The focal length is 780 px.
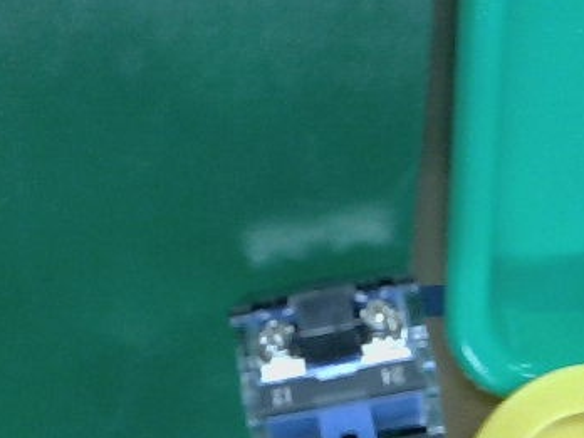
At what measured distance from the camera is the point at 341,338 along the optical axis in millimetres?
135

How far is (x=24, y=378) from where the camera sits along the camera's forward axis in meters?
0.175

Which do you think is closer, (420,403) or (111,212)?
(420,403)

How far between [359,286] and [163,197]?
55 mm

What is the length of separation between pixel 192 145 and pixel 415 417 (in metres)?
0.078

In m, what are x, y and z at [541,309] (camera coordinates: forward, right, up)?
(0.243, 0.079, -0.029)

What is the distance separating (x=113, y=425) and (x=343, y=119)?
0.087 metres

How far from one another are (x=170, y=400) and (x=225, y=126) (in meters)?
0.064

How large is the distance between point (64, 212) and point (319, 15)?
0.070m

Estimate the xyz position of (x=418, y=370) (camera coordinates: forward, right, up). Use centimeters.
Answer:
(13.3, 2.2, -2.6)

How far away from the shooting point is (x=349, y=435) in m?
0.129

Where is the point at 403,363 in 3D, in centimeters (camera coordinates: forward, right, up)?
(13.3, 1.9, -2.5)

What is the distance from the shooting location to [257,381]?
13.5 centimetres

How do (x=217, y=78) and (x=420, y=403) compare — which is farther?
(x=217, y=78)

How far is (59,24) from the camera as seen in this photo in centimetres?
16.5

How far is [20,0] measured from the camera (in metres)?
0.164

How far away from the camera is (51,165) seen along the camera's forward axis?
16.9 cm

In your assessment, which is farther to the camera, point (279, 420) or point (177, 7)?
point (177, 7)

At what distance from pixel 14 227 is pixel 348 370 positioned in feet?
0.270

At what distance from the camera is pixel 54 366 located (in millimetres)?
175

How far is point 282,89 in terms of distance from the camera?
0.569 ft
